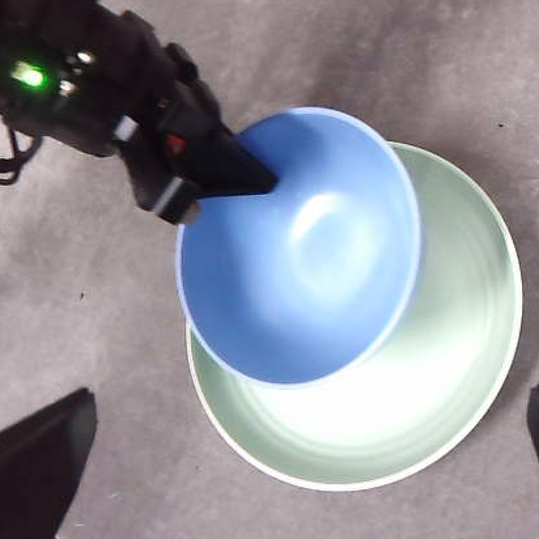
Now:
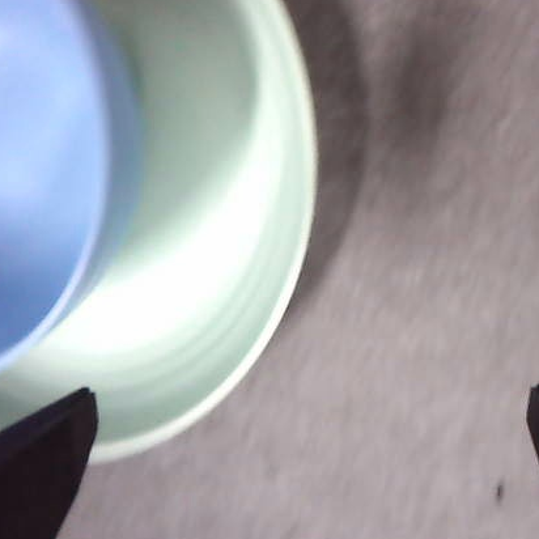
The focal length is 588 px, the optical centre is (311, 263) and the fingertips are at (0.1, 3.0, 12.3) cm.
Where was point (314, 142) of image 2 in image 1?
[520, 306]
